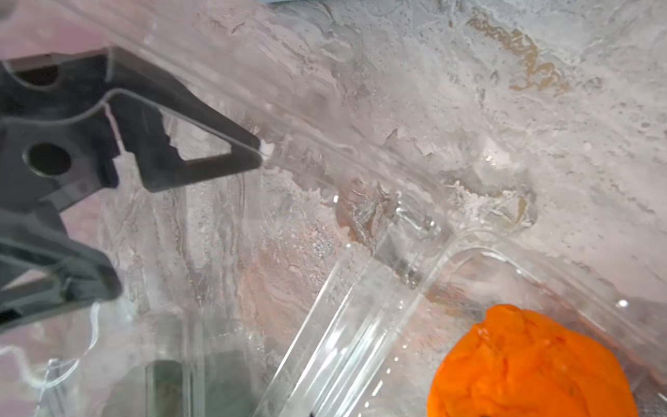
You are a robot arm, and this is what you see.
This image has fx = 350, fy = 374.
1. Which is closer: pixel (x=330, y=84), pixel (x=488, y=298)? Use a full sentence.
Between pixel (x=330, y=84) and pixel (x=488, y=298), the one that comes first in depth is pixel (x=488, y=298).
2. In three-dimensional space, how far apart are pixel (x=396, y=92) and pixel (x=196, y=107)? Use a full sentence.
The real-world distance between pixel (x=396, y=92) and pixel (x=196, y=107) is approximately 0.113 meters.
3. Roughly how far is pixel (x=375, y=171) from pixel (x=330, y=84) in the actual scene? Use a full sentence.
The vector from pixel (x=375, y=171) to pixel (x=330, y=84) has a length of 0.081 meters.
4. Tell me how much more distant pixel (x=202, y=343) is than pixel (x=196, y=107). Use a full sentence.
The depth of pixel (x=202, y=343) exceeds that of pixel (x=196, y=107) by 0.120 meters.
